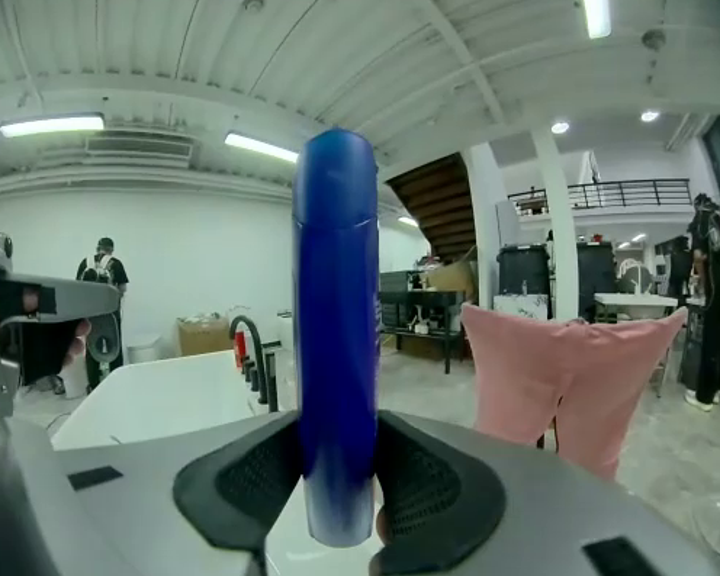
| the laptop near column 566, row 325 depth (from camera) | No laptop in this image. |
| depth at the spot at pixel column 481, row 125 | 2.09 m. |
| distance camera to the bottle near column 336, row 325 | 0.08 m. |
